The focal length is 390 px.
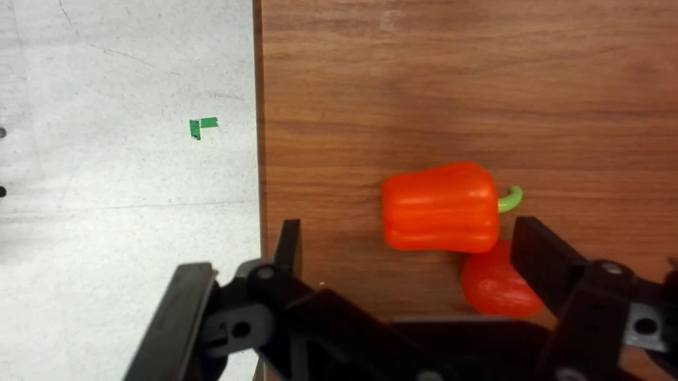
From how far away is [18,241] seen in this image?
993mm

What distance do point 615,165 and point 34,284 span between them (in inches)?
49.79

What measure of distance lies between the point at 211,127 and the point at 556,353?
95.1 centimetres

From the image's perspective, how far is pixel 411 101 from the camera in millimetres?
221

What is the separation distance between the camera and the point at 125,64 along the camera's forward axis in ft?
3.02

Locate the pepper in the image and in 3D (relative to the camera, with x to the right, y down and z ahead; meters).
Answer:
(441, 208), at (0.051, 0.009, 0.191)

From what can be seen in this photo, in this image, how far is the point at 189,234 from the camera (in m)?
0.98

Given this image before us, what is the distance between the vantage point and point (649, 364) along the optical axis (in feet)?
0.78

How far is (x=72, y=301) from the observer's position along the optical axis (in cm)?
102.0

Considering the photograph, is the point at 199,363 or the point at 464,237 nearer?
the point at 199,363

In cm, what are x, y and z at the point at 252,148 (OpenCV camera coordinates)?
(-20.8, -10.3, 94.5)

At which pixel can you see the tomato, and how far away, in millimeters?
(497,281), 203 millimeters

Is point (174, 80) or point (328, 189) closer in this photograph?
point (328, 189)

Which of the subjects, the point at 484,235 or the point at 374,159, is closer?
the point at 484,235

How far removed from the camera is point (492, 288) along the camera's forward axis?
204mm

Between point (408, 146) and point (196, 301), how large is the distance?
0.514 ft

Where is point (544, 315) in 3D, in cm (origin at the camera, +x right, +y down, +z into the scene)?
(12.4, 7.6, 23.4)

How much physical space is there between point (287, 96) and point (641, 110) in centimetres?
20.0

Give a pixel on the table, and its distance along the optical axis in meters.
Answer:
(344, 106), 0.222 meters

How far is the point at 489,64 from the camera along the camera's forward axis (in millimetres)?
217
